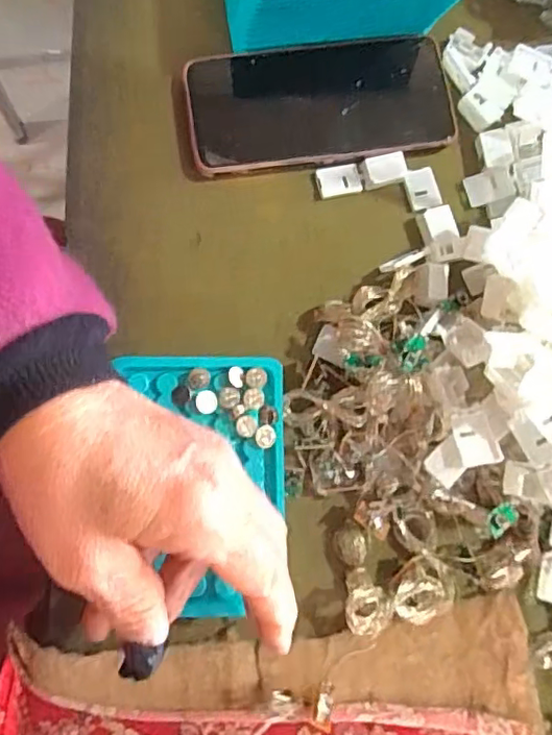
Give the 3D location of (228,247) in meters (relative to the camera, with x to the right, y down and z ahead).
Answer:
(-0.031, -0.077, 0.362)

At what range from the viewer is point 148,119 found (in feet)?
1.179

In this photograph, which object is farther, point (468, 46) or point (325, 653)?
point (468, 46)

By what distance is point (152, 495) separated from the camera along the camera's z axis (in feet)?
0.678

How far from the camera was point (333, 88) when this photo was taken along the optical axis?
1.416 ft

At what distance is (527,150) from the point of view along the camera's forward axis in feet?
1.229

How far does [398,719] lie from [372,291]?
22.5 cm

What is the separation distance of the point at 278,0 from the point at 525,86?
17.8cm

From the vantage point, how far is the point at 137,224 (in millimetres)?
351

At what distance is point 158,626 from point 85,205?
0.235m

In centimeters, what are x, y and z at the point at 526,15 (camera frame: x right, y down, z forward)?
(16.7, -23.8, 39.1)

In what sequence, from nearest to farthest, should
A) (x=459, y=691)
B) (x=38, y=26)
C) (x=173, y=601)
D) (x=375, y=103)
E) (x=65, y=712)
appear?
(x=173, y=601)
(x=65, y=712)
(x=459, y=691)
(x=375, y=103)
(x=38, y=26)

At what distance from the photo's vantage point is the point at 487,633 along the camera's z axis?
0.353 m

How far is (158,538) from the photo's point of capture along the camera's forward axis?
21.0 centimetres

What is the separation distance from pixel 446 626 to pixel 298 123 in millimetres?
358

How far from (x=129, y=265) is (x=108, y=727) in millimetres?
250

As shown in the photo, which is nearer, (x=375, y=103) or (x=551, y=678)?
(x=551, y=678)

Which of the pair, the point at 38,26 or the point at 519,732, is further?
the point at 38,26

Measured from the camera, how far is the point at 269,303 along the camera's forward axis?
36.0 centimetres

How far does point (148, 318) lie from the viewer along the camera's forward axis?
0.348 meters

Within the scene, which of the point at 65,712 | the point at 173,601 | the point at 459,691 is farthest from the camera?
the point at 459,691

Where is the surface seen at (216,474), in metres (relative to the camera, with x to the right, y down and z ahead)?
(-0.023, 0.038, 0.220)

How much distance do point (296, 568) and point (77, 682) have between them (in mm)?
130
